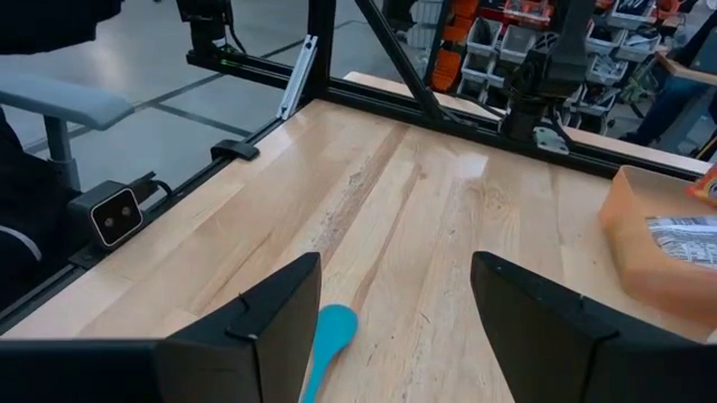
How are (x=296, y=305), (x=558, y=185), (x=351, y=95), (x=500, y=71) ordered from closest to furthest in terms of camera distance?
(x=296, y=305), (x=558, y=185), (x=351, y=95), (x=500, y=71)

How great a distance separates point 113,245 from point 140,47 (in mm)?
3327

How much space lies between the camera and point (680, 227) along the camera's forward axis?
389 millimetres

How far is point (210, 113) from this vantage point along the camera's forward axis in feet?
7.35

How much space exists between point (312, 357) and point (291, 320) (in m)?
0.22

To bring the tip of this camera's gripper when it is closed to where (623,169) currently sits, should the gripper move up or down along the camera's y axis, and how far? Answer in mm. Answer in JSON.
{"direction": "up", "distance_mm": 61}

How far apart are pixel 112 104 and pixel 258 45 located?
2.49 m

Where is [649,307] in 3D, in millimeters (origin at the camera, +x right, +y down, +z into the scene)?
(295, 107, 366)

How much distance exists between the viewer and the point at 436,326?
317 millimetres

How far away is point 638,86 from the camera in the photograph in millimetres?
1927

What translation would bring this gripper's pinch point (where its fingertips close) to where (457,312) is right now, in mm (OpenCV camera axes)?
(79, 83, 223)

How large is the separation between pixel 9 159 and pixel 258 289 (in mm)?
789

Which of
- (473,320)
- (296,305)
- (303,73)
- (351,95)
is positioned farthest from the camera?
(351,95)

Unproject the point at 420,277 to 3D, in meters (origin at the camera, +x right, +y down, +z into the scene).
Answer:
(0.060, 0.074, 0.360)

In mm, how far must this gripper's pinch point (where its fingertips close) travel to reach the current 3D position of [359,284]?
241

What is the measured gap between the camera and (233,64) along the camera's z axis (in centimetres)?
70.7

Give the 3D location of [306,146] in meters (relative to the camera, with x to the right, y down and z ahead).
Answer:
(-0.079, -0.083, 0.529)

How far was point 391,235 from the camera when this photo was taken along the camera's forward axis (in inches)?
15.85

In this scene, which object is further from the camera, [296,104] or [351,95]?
[351,95]

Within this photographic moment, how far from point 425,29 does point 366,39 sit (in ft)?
3.78

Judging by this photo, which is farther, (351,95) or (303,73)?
(351,95)

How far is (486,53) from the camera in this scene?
2063 mm

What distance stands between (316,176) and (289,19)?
358.9 cm

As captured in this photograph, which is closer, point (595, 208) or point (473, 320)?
point (473, 320)

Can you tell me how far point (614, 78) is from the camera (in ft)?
5.78

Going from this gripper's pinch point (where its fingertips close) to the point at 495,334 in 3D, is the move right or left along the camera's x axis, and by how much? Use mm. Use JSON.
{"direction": "right", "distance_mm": 24}

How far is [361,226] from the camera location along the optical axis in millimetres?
408
